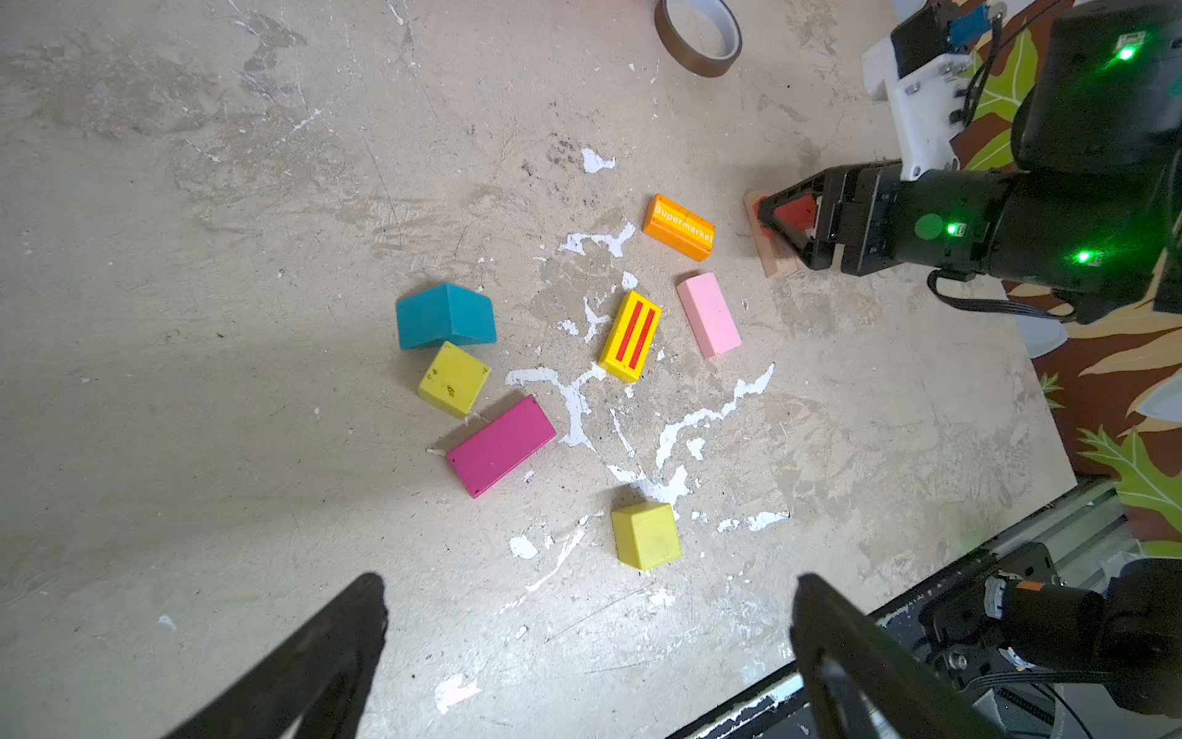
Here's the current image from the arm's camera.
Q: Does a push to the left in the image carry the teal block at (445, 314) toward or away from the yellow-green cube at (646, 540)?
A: Away from.
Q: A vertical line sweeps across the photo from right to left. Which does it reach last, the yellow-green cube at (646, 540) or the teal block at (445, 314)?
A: The teal block.
